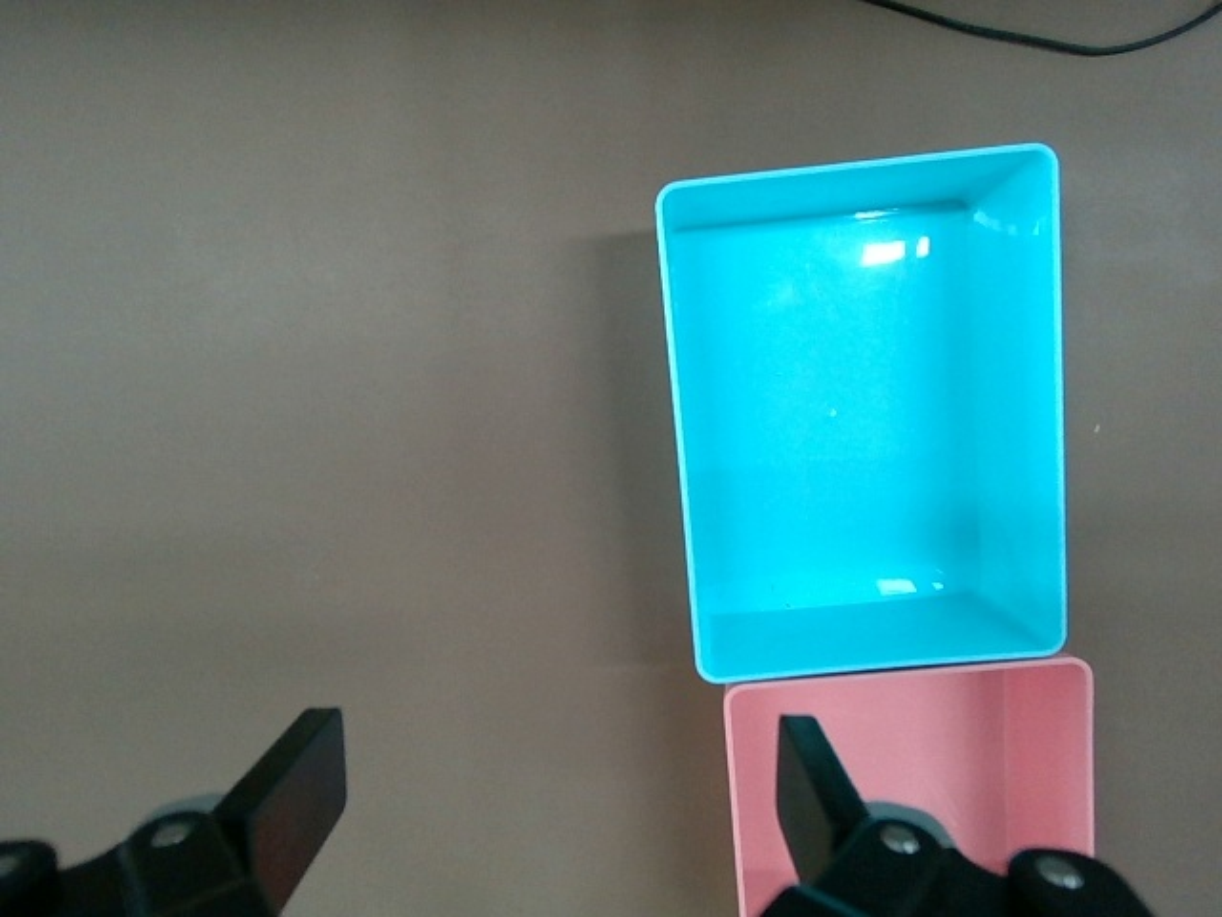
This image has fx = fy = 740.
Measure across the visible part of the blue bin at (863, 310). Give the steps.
True size ≈ 31.6 cm
Opposite edges: (854, 165), (896, 665)
Size in the image = √((896 − 854)² + (665 − 165)²) = 502 px
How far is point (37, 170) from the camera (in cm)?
54.8
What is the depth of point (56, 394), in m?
0.572
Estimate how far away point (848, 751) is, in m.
0.588
